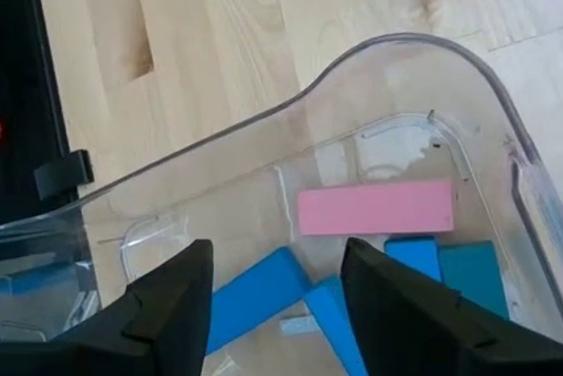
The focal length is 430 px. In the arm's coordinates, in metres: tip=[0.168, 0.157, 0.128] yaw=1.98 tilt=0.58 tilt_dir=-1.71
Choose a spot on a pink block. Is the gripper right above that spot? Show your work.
Pink block: pixel (396, 209)
Going straight down, the gripper lands at: (382, 204)
Gap right in the picture ~ 0.007 m
Gap up in the picture ~ -0.002 m
Picture right, in the arm's axes = (cos(yaw), sin(yaw)) = (cos(1.98), sin(1.98)) = (-0.398, 0.917)
Picture up, in the arm's axes = (-sin(yaw), cos(yaw)) = (-0.917, -0.398)
Move = gap right * picture right + gap up * picture up = 0.007 * (-0.398, 0.917) + (-0.002) * (-0.917, -0.398) = (-0.001, 0.007) m
New position = tip + move = (0.168, 0.157) + (-0.001, 0.007) = (0.167, 0.164) m
Distance to move = sqrt((-0.001)**2 + 0.007**2) = 0.007 m
Lined up (within 0.02 m)? 0.007 < 0.02, so yes
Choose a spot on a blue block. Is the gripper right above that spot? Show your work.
Blue block: pixel (273, 284)
Going straight down, the gripper lands at: (382, 204)
Gap right in the picture ~ -0.058 m
Gap up in the picture ~ -0.048 m
Picture right, in the arm's axes = (cos(yaw), sin(yaw)) = (cos(1.98), sin(1.98)) = (-0.398, 0.917)
Picture up, in the arm's axes = (-sin(yaw), cos(yaw)) = (-0.917, -0.398)
Move = gap right * picture right + gap up * picture up = -0.058 * (-0.398, 0.917) + (-0.048) * (-0.917, -0.398) = (0.067, -0.034) m
New position = tip + move = (0.168, 0.157) + (0.067, -0.034) = (0.235, 0.123) m
Distance to move = sqrt(0.067**2 + (-0.034)**2) = 0.075 m
Lined up (within 0.02 m)? 0.075 >= 0.02, so no
